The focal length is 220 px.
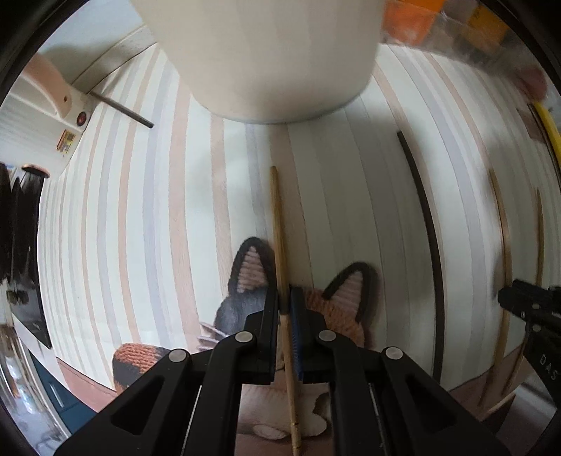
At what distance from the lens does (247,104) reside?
11.5 cm

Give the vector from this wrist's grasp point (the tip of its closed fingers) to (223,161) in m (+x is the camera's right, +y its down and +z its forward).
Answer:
(-0.039, -0.086, 0.004)

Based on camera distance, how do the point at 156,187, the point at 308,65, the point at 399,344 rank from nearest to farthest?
1. the point at 308,65
2. the point at 399,344
3. the point at 156,187

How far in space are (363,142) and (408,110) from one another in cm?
5.4

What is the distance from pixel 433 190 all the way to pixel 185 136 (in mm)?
183

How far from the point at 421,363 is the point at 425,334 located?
23 millimetres

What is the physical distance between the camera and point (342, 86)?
10.9cm

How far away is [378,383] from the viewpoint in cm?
5.8

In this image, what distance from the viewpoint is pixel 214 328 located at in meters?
0.125

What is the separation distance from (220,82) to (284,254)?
111 millimetres

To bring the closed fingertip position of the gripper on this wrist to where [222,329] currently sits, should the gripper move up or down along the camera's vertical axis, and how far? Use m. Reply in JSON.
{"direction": "down", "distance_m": 0.024}

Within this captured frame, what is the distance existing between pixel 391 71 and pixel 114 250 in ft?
0.928

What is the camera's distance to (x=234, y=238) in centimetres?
12.9

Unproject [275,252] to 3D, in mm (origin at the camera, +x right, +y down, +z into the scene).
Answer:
(-4, 8, 123)

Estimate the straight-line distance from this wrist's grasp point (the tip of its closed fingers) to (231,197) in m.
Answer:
0.068

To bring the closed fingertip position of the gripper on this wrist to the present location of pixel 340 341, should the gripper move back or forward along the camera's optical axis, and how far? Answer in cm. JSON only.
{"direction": "back", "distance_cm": 5.9}

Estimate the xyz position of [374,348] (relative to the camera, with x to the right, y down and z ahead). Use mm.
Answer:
(57, 68, 111)

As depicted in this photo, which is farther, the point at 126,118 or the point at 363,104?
the point at 126,118

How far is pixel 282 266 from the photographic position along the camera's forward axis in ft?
0.397

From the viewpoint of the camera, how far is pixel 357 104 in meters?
0.126

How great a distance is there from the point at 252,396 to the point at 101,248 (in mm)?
179

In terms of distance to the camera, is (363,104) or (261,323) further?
(363,104)

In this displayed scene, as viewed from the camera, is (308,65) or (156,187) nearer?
(308,65)

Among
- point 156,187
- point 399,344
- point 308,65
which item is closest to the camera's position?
point 308,65

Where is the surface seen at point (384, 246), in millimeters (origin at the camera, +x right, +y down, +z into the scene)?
(60, 5, 117)

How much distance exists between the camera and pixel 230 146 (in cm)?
13.5

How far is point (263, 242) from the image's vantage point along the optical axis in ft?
0.413
